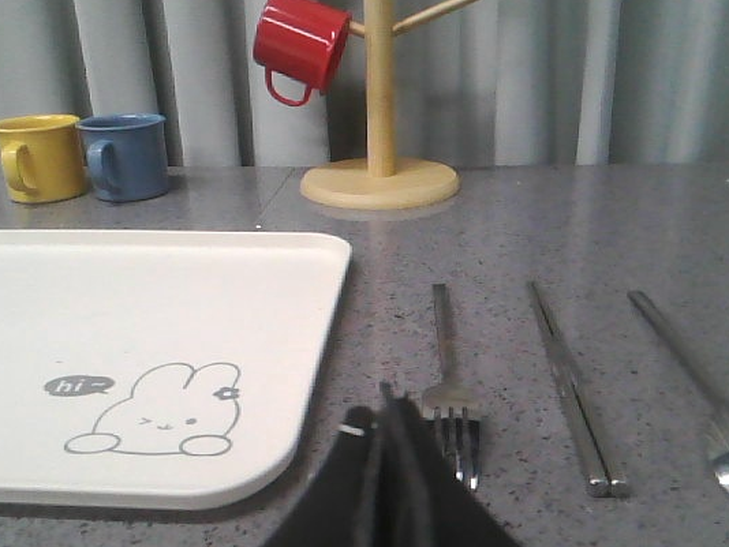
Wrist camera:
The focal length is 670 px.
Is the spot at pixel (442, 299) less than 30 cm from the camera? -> no
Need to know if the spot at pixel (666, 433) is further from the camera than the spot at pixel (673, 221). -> no
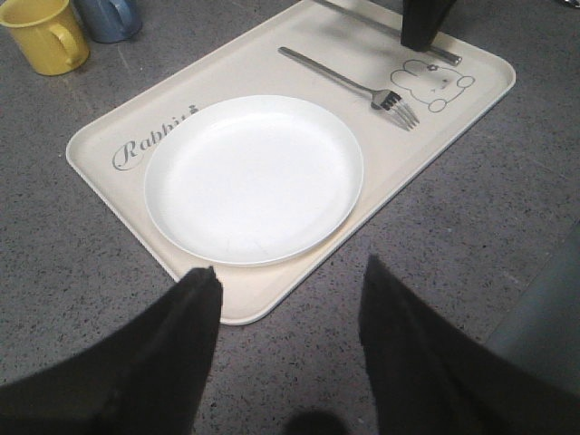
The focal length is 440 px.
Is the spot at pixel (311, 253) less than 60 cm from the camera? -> yes
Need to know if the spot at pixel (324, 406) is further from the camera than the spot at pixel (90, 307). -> no
